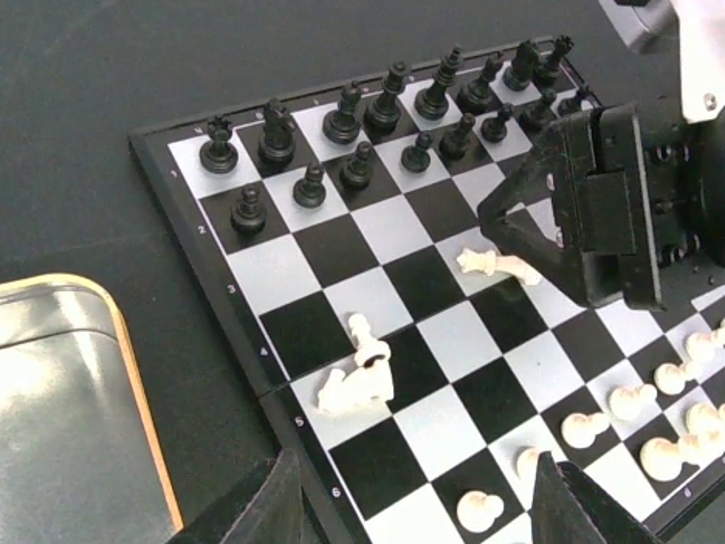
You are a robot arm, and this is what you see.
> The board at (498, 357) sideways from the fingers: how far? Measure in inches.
Approximately 1.4 in right.
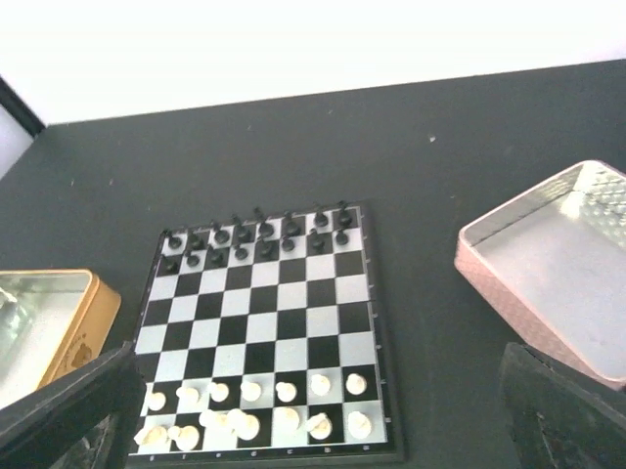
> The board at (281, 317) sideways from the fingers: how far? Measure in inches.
Approximately 1.4 in left.
